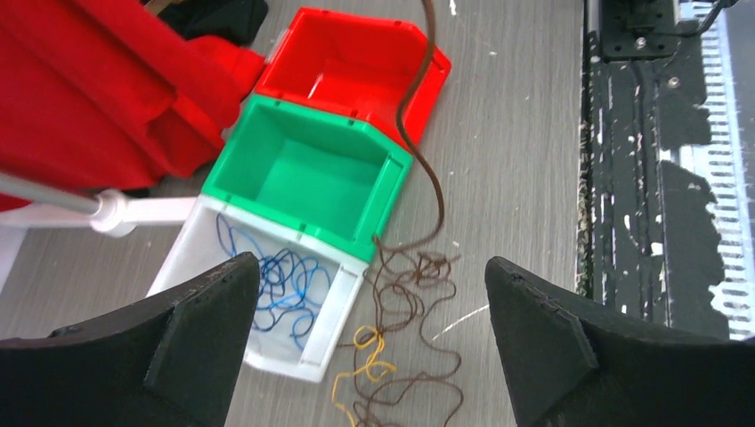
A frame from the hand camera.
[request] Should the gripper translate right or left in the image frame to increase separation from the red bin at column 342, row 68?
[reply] right
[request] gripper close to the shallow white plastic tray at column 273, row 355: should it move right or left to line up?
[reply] left
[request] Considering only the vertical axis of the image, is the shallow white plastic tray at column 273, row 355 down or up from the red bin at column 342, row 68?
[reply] down
